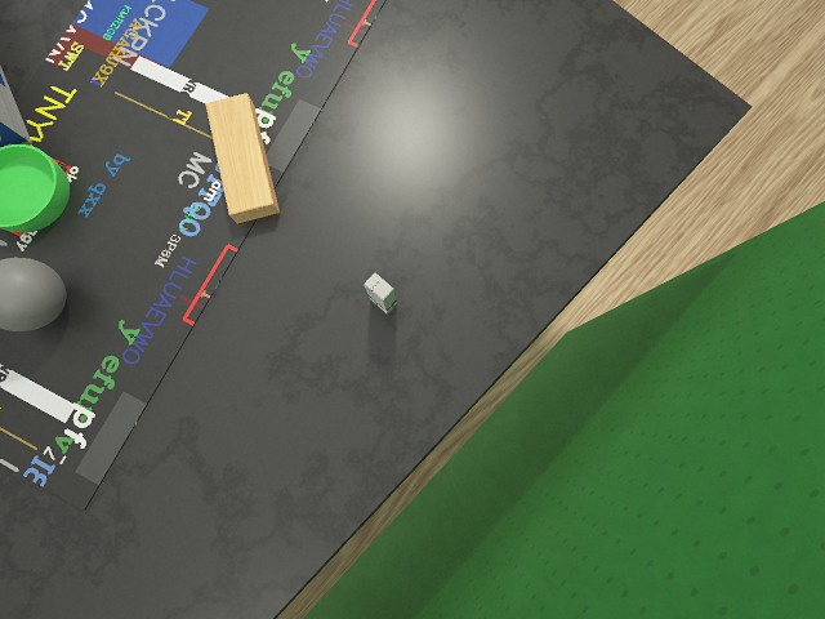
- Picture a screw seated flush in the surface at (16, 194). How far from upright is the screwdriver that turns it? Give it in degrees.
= 0
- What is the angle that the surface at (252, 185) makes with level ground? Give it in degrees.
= 0
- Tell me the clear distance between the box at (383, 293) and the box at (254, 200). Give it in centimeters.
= 10.9
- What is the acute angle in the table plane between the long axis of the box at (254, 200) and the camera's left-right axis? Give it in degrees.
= 75
